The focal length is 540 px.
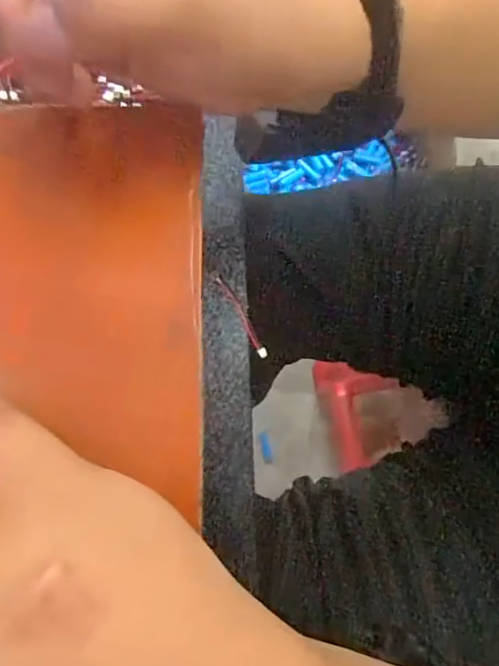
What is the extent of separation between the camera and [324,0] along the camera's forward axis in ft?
0.621

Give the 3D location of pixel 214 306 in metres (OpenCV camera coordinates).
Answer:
(-0.021, -0.016, 0.323)

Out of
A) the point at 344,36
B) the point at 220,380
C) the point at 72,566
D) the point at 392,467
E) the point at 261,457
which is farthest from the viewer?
the point at 261,457

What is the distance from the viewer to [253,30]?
0.172m

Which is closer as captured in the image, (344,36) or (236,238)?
(344,36)

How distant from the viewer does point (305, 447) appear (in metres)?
0.981

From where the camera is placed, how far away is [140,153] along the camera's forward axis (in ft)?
0.703

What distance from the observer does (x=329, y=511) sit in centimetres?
43.7

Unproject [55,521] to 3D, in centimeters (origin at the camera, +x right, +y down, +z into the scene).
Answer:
(-5.0, 4.9, 14.1)

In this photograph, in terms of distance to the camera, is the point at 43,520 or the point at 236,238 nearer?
the point at 43,520

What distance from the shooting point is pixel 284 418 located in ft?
3.217

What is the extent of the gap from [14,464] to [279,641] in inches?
3.45

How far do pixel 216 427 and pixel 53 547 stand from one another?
176 millimetres

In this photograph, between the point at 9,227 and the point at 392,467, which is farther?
the point at 392,467

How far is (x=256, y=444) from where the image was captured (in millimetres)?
976

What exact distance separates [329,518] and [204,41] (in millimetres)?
368

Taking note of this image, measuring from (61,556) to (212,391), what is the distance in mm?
183

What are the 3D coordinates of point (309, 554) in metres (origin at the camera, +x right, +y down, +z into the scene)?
(0.045, 0.166, 0.409)

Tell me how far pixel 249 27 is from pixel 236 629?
17.8 cm

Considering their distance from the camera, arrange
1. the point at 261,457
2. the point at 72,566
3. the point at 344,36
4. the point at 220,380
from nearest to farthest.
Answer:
the point at 72,566, the point at 344,36, the point at 220,380, the point at 261,457

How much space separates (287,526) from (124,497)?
0.969 feet

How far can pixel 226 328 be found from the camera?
32.1 centimetres

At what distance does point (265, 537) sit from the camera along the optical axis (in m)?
0.414
